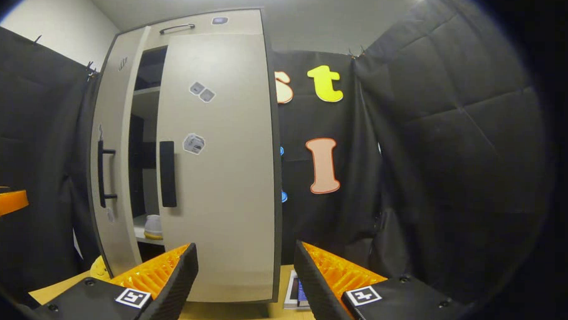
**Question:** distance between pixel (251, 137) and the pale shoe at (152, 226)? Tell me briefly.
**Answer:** Close to 0.334 meters.

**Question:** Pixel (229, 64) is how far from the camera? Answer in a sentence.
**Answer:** It's about 0.394 meters away.

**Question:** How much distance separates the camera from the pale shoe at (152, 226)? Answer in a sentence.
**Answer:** I'd estimate 0.374 meters.

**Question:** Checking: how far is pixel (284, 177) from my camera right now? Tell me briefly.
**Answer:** About 0.904 meters.

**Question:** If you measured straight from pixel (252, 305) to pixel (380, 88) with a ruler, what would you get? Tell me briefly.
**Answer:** Looks like 1.194 meters.

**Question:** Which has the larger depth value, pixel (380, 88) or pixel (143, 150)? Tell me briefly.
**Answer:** Pixel (380, 88), by depth.

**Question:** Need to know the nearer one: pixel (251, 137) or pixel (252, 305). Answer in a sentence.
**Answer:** Pixel (251, 137) is in front.

